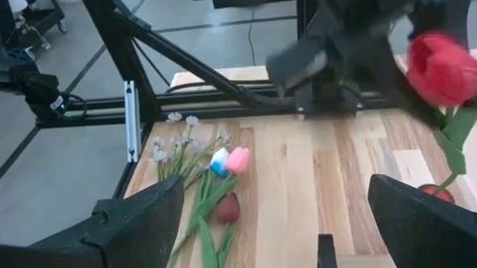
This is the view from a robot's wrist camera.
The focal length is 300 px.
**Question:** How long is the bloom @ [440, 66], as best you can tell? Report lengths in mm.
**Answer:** My estimate is 52 mm.

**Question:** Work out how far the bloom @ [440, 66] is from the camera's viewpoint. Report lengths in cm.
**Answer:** About 18.2 cm from the camera.

